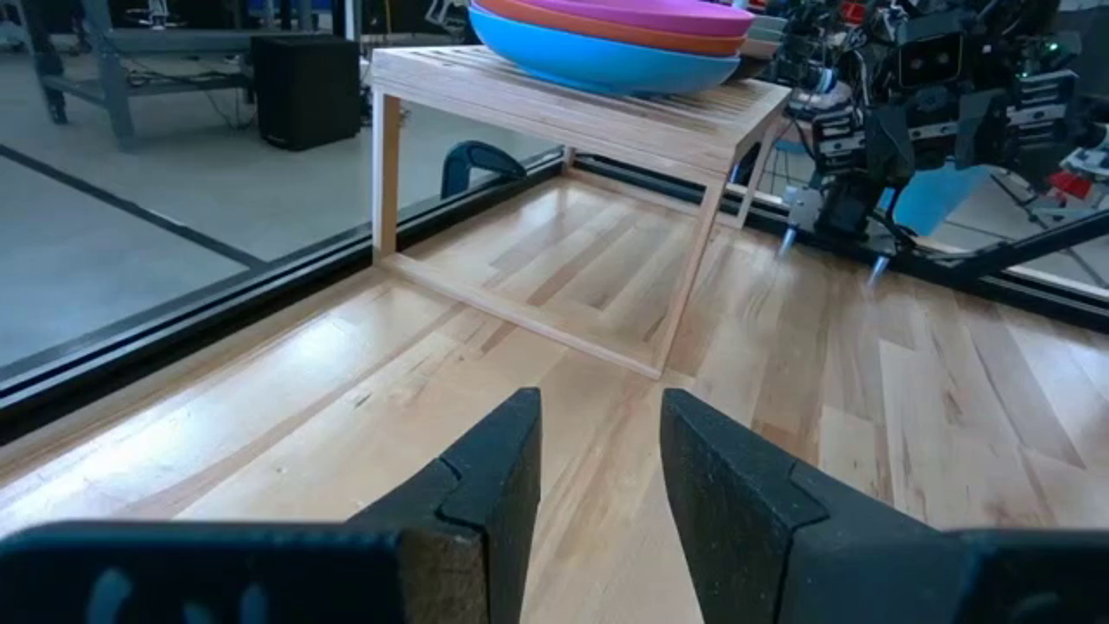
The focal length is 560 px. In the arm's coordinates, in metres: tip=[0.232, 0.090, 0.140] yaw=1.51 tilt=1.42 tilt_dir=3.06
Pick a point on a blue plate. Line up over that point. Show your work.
Blue plate: pixel (598, 66)
Going straight down, the gripper lands: below the picture
Error right in the picture ≈ 0.006 m
Error up in the picture ≈ 0.280 m
Picture right, in the arm's axes = (cos(yaw), sin(yaw)) = (cos(1.51), sin(1.51)) = (0.061, 0.998)
Picture up, in the arm's axes = (-sin(yaw), cos(yaw)) = (-0.998, 0.061)
Move = error right * picture right + error up * picture up = 0.006 * (0.061, 0.998) + 0.280 * (-0.998, 0.061) = (-0.279, 0.023) m
Target = tip + move = (0.232, 0.090) + (-0.279, 0.023) = (-0.047, 0.113) m
Length of the move = sqrt((-0.279)^2 + 0.023^2) = 0.280 m
Lined up before the move (within 0.02 m)? 0.280 >= 0.02, so no
